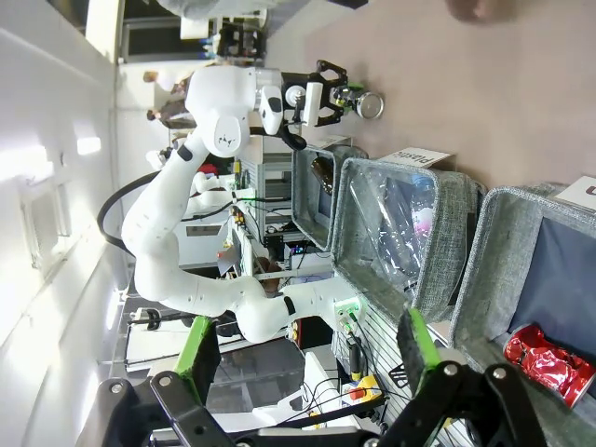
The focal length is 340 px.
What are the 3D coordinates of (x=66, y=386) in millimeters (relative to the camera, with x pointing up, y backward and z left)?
(-1342, -2178, 1978)

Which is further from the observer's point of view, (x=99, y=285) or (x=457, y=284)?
(x=99, y=285)

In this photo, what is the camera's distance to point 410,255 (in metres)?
0.58

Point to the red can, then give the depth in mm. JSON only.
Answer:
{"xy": [549, 362], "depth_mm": 274}

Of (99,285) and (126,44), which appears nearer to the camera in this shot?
(99,285)

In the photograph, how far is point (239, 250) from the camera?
288.4 cm

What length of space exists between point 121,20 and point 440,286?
6.57m

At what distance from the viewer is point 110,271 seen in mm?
4317

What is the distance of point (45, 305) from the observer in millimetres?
2111

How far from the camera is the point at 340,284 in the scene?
1.06 metres

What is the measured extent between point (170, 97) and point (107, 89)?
1.21 m

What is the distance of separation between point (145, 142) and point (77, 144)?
6.714 ft

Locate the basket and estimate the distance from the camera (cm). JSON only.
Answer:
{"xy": [493, 244], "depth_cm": 35.5}

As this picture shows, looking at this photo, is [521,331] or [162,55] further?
[162,55]

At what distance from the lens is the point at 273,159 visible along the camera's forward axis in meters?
2.70

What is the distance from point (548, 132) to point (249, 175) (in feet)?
7.50

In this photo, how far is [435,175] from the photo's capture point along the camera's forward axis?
0.39 meters

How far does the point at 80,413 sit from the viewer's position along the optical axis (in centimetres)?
226.6

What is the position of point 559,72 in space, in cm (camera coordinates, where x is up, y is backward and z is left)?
(17.8, -26.9, -29.5)
